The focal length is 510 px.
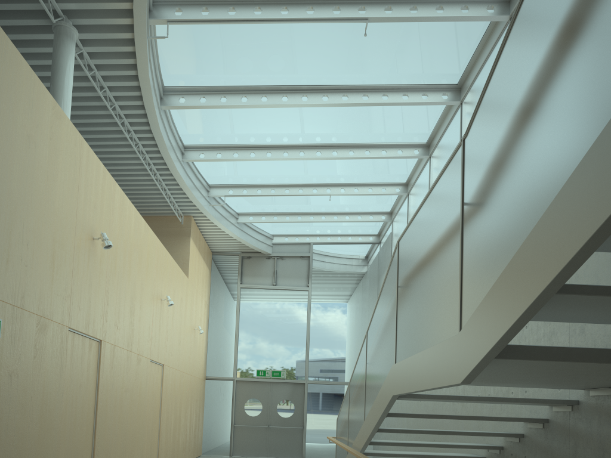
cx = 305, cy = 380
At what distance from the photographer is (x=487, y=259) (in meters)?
2.18

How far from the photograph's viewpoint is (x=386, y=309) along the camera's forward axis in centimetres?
447

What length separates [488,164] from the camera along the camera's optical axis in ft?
7.24

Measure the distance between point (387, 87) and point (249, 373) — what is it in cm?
823

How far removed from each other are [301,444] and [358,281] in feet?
16.0

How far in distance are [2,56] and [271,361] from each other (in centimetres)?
1045

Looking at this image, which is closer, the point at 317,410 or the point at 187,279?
the point at 187,279

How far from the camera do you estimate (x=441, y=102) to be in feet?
24.9

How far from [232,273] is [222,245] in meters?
0.88

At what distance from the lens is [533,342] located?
4984 millimetres

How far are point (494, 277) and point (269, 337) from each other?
12212mm

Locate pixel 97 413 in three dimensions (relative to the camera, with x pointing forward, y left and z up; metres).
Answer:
(6.18, 2.53, -0.40)

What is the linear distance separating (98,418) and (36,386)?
1.60 m

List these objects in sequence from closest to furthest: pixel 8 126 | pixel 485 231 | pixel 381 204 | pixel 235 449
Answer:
pixel 485 231, pixel 8 126, pixel 381 204, pixel 235 449

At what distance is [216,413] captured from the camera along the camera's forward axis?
1395cm

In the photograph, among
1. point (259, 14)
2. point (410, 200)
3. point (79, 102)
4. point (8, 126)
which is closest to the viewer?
point (8, 126)

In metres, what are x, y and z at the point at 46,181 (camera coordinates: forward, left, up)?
(4.70, 2.40, 1.85)

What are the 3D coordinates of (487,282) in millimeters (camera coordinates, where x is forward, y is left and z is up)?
(2174, -779, 422)

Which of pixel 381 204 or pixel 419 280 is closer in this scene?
pixel 419 280

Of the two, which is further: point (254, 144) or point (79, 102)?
point (254, 144)

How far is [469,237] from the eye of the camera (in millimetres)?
2413

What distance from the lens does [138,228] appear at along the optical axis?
7.47m

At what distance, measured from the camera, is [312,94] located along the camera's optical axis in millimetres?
7536
